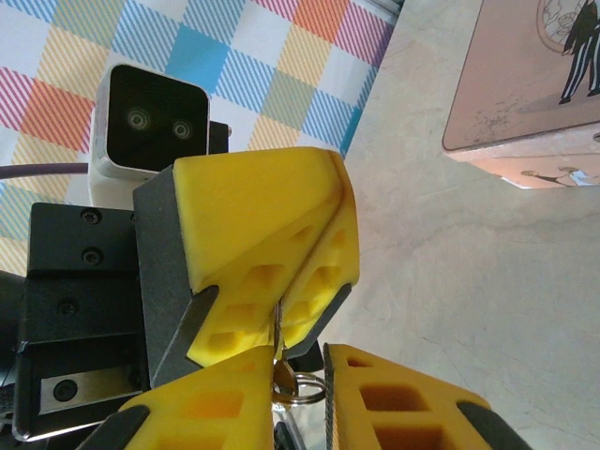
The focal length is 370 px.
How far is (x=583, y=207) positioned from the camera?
0.856ft

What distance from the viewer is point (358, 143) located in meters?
0.639

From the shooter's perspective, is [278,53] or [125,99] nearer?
[125,99]

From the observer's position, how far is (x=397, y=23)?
64.3 centimetres

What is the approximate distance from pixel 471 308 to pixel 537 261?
0.070 metres

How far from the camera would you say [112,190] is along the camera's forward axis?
0.145 m

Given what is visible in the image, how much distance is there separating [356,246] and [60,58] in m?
0.680

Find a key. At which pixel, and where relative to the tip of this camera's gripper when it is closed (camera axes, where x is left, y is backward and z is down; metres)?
[282, 378], offset (0.005, 0.000, 0.004)

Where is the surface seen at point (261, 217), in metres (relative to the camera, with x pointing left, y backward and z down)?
(0.007, -0.079, -0.002)

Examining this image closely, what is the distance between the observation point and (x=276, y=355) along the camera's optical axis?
0.091 metres

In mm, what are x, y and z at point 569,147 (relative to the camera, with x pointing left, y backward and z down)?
(-159, -211, -46)

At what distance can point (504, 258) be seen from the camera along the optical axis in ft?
1.006

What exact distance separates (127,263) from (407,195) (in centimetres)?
39.6

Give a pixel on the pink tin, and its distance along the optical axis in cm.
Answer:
(525, 84), 23.3 cm

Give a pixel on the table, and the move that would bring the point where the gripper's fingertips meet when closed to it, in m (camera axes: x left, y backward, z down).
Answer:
(450, 282), offset (-0.148, -0.261, 0.019)

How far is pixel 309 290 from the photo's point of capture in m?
0.100

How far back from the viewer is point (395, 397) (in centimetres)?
7.3

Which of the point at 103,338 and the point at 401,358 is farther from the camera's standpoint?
the point at 401,358

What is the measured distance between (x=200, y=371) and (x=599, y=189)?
0.299 m

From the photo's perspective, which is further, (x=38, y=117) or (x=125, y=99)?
(x=38, y=117)
